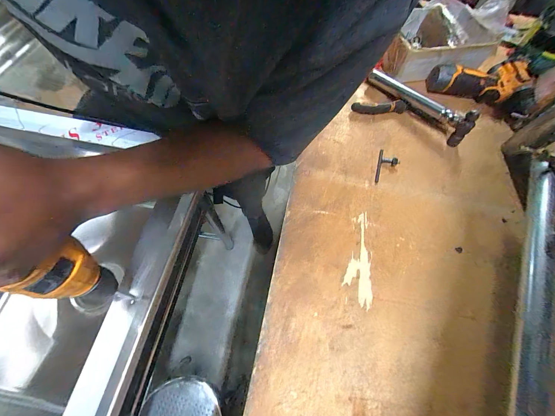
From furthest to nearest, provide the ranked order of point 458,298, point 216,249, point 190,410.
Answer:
point 216,249 > point 190,410 > point 458,298

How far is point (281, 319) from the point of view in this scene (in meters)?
0.361

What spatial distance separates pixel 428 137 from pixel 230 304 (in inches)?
39.61

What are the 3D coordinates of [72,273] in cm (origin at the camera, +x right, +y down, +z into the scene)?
(-19.8, 6.3, 23.8)

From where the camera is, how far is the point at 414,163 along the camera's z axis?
0.480 metres

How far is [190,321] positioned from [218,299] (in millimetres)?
146

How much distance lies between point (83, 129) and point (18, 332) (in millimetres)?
552

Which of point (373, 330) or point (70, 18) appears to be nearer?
point (70, 18)

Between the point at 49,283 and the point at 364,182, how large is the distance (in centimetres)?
45.8

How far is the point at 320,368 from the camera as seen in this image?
1.104ft

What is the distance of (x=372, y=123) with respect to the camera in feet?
1.690

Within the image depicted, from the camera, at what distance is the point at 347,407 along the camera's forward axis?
31.9cm

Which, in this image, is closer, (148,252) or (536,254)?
(536,254)

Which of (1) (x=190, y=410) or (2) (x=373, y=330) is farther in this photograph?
(1) (x=190, y=410)

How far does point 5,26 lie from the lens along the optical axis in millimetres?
1799

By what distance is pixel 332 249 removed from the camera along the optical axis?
1.337ft

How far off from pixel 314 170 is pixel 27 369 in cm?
84.6

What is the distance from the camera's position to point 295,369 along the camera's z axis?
1.095 ft

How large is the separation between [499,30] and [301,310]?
71.9 cm

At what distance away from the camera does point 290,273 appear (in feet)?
1.276

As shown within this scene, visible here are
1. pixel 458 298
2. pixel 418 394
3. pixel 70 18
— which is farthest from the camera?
pixel 458 298

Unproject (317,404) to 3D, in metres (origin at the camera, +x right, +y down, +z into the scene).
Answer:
(0.052, 0.256, 0.318)

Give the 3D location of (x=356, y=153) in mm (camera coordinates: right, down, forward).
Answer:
(159, -109, 491)
